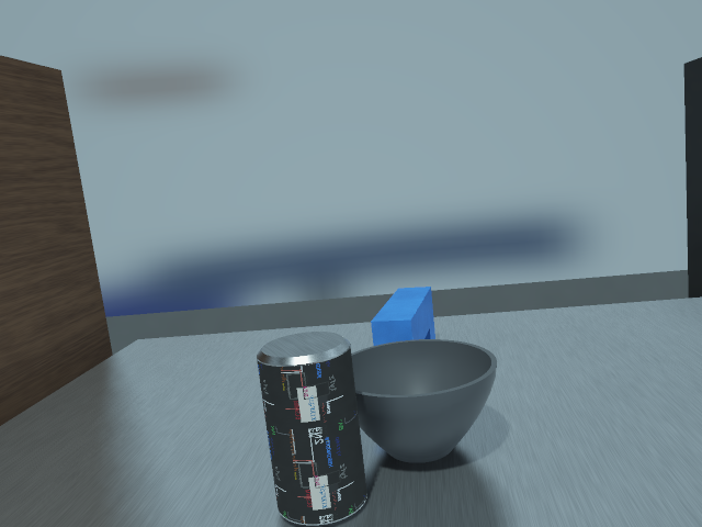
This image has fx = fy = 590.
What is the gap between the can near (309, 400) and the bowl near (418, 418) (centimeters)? 0.5
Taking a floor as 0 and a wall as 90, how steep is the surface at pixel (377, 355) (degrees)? 78
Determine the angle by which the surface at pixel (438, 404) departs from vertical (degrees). 13
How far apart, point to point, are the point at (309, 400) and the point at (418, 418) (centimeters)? 9.2
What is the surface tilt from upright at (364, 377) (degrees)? 24
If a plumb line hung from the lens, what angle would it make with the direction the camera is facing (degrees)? 81
